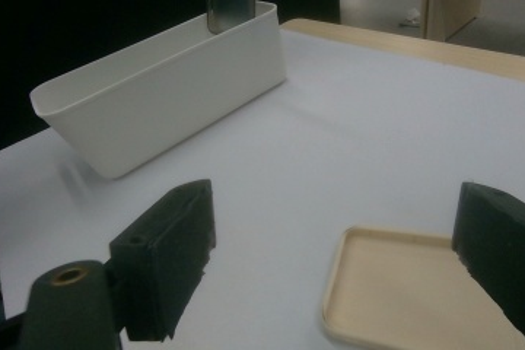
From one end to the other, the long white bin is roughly 0.26 m.
